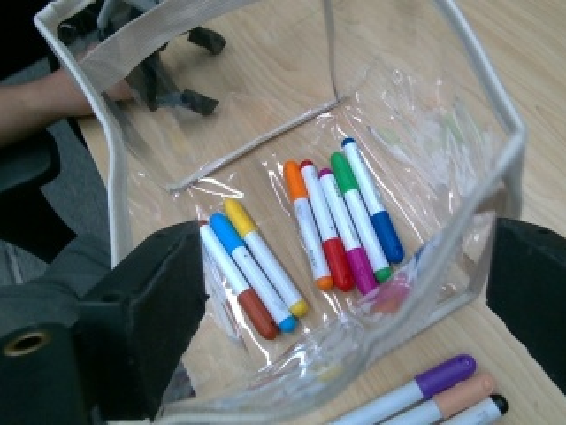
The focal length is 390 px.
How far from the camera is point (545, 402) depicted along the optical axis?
0.873 ft

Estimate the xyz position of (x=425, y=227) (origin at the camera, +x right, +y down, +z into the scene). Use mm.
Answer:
(130, 14, 339)

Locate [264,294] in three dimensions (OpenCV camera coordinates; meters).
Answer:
(-0.015, 0.071, 0.332)

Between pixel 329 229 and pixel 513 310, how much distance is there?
0.26 meters

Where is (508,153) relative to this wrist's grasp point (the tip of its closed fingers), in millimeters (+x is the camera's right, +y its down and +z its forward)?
(60, -27, 15)

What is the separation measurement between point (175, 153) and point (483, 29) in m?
0.38

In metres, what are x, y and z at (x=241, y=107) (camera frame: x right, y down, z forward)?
(-0.046, -0.121, 0.445)

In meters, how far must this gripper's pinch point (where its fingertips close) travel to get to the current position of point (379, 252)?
0.23

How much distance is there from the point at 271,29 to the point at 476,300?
0.40 m

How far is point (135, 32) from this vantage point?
279 mm

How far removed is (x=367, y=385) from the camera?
0.30 metres

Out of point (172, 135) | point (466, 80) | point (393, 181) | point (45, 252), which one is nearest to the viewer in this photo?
point (393, 181)

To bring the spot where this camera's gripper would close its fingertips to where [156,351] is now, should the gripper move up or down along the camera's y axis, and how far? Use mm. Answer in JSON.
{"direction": "down", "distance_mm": 20}

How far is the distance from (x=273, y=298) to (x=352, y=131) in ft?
0.62

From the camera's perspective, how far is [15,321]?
1.176 feet

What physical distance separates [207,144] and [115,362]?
0.38 metres

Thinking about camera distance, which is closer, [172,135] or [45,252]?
[172,135]

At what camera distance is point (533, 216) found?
0.32 m

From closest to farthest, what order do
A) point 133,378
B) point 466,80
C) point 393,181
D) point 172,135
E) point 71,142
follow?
point 133,378
point 393,181
point 466,80
point 172,135
point 71,142

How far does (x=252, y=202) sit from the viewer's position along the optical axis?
39.0 centimetres

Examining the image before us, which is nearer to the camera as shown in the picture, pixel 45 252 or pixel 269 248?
pixel 269 248

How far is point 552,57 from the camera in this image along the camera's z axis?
38.2 centimetres

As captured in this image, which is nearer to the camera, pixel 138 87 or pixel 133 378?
pixel 133 378

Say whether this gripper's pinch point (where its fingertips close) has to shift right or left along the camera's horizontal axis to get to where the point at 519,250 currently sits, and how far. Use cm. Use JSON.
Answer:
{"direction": "right", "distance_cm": 3.6}

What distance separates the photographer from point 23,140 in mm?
483

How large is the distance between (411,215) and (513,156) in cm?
22.6

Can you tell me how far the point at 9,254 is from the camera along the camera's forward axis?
1341 millimetres
